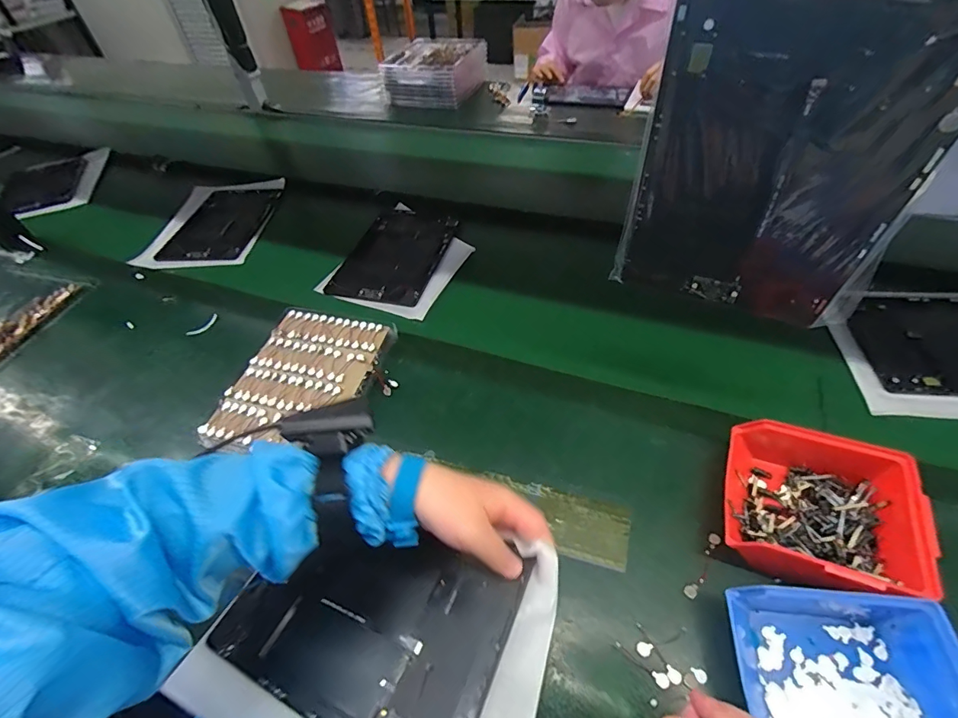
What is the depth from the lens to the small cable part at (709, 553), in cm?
39.2
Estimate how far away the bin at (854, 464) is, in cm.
38.8
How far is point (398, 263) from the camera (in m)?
0.72
